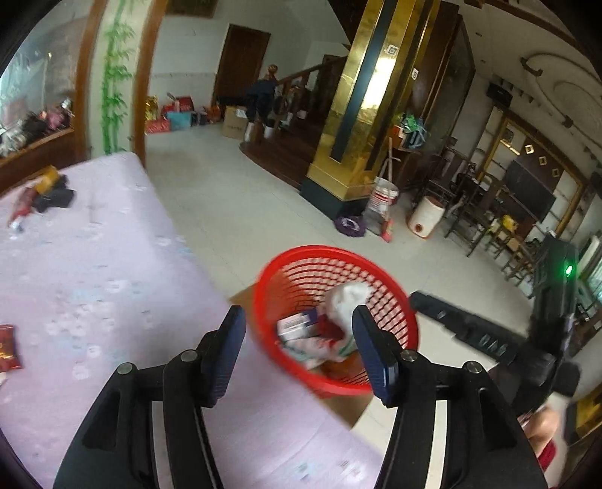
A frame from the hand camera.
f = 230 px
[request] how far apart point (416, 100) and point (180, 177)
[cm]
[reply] Approx. 271.2 cm.
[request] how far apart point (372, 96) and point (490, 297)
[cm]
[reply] Approx. 228.3 cm.
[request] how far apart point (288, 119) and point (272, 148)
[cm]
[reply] Approx. 65.4 cm.
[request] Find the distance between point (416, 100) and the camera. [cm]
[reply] Approx. 202.3 cm.
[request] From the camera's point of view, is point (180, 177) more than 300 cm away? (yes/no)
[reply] No.
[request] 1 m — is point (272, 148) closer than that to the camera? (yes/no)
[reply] No.
